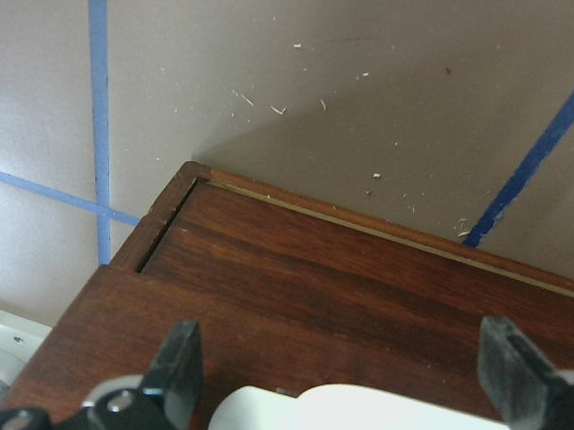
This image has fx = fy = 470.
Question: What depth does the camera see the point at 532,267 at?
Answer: About 277 mm.

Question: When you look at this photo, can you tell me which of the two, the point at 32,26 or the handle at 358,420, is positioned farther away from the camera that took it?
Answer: The more distant is the point at 32,26.

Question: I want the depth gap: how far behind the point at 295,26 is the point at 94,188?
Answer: 102 mm behind.

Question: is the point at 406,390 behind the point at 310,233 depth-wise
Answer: no

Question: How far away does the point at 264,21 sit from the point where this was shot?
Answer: That's 222 mm.

